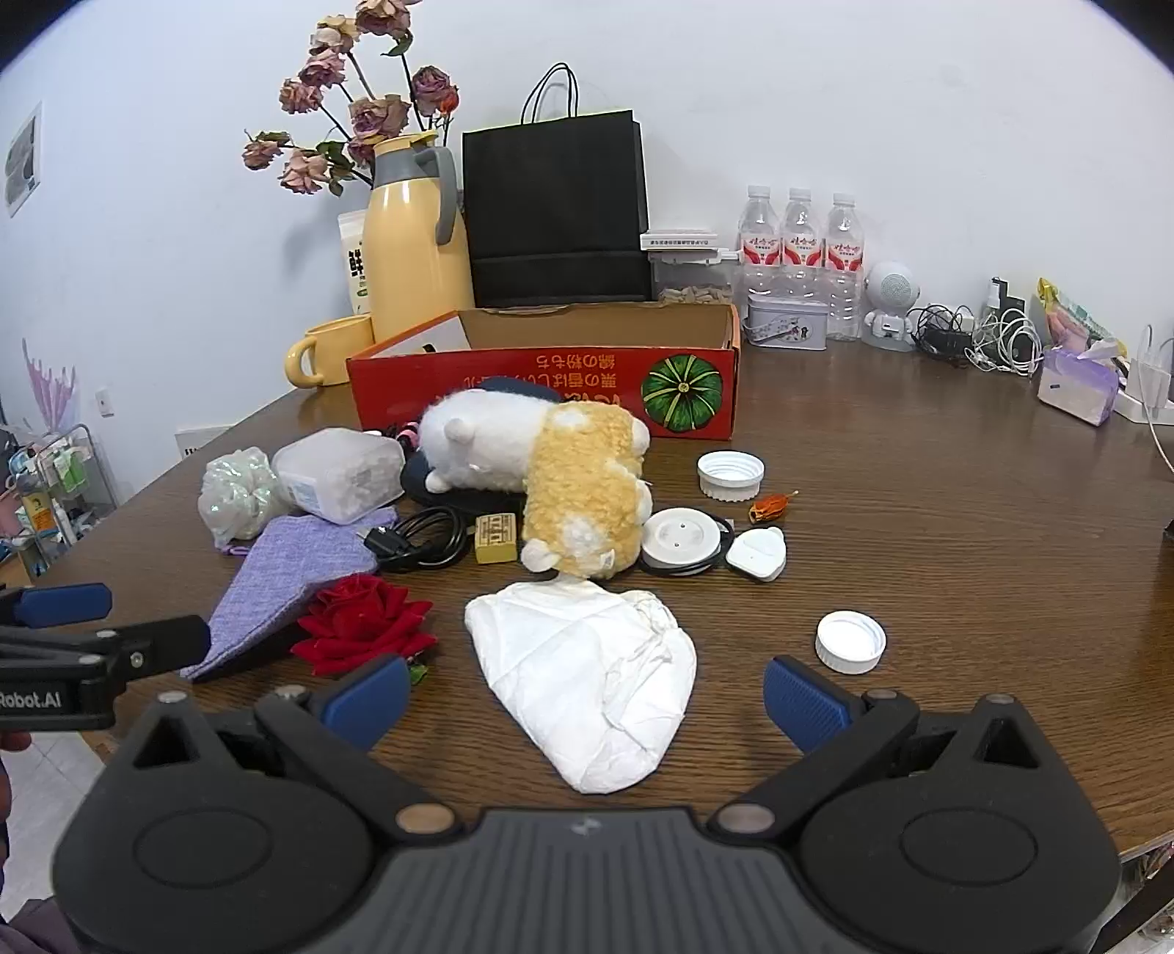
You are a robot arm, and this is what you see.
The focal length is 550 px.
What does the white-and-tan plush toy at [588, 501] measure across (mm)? 57 millimeters.
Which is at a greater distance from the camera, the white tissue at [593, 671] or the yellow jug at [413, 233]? The yellow jug.
